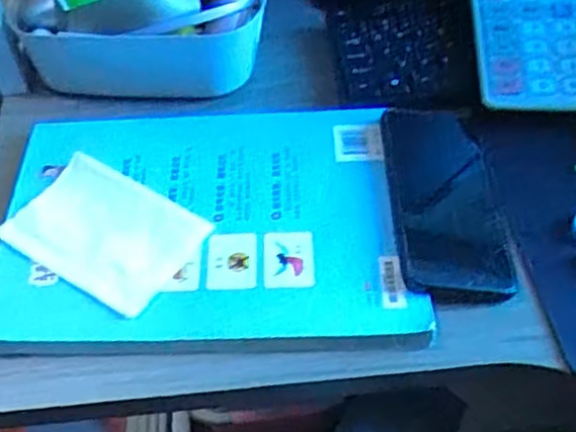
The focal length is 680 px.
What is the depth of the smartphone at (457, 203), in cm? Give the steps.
Opposite edges: (426, 110), (462, 291)
Real span across the view ≈ 13.3 cm
Span in the image = sqrt((462 - 426)^2 + (291 - 110)^2) = 185 px
Depth = focal length * real span / span in the image = 680 * 13.3 / 185 = 48.9 cm
